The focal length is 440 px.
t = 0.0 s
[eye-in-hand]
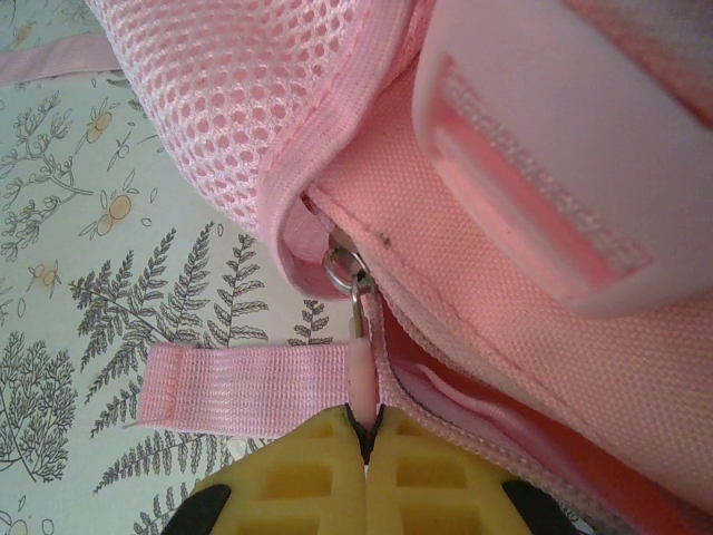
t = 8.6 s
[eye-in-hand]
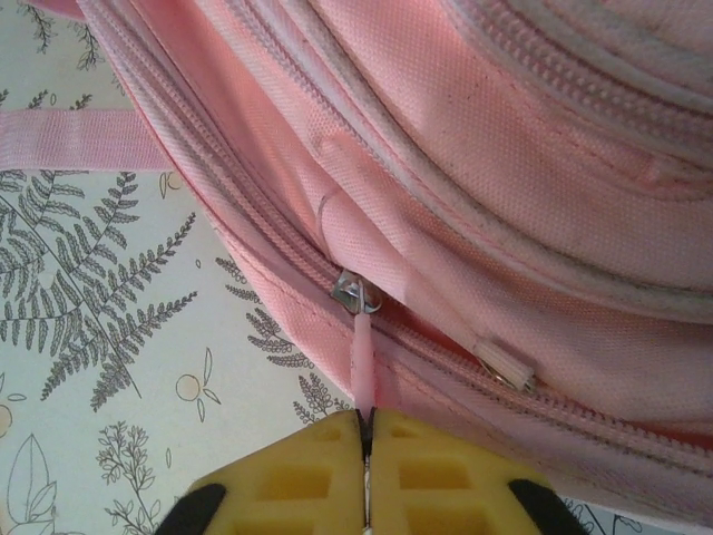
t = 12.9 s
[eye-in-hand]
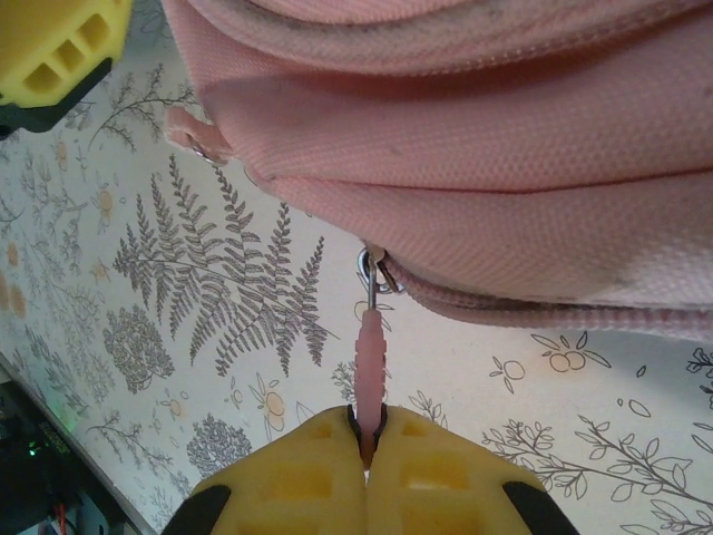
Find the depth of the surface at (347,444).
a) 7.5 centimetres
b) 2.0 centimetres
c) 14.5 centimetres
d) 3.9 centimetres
a) 7.5 centimetres
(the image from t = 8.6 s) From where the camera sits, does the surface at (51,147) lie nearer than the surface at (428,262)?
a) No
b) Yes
a) No
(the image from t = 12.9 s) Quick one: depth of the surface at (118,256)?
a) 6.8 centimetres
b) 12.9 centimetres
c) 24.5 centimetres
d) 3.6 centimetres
c) 24.5 centimetres
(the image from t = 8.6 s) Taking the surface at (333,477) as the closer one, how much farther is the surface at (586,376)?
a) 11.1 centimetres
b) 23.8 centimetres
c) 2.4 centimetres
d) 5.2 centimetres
c) 2.4 centimetres
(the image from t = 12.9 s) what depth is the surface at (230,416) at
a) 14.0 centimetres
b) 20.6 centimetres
b) 20.6 centimetres
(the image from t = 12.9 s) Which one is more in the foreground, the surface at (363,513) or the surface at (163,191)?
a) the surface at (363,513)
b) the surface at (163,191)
a) the surface at (363,513)
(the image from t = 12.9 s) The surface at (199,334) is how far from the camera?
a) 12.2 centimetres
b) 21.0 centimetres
b) 21.0 centimetres
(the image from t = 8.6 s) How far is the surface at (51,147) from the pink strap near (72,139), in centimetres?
0.9 centimetres
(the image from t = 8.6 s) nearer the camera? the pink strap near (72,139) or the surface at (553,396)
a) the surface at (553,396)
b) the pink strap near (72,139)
a) the surface at (553,396)
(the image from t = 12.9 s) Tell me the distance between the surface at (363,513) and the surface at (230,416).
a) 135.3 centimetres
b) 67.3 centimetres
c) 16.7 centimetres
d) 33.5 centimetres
c) 16.7 centimetres
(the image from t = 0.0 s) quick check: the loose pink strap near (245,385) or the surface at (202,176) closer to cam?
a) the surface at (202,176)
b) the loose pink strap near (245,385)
a) the surface at (202,176)
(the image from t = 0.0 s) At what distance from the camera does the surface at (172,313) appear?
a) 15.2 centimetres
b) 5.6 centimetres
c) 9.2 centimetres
a) 15.2 centimetres
